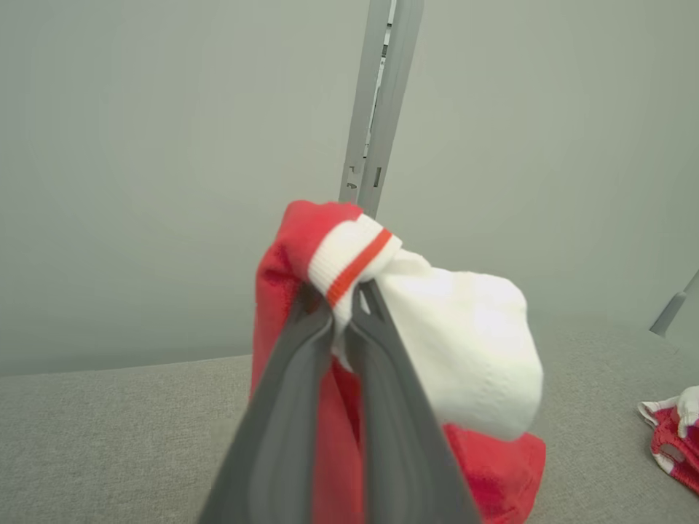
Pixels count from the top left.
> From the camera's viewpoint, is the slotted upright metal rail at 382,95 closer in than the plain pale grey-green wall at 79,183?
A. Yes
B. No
B. No
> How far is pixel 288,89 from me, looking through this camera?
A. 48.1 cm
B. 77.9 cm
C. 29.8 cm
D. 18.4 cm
A. 48.1 cm
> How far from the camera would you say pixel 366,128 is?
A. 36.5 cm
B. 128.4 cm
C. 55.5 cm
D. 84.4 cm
C. 55.5 cm
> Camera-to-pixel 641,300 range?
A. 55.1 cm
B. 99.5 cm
B. 99.5 cm
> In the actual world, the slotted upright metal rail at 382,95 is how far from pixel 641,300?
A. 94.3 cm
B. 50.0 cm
A. 94.3 cm
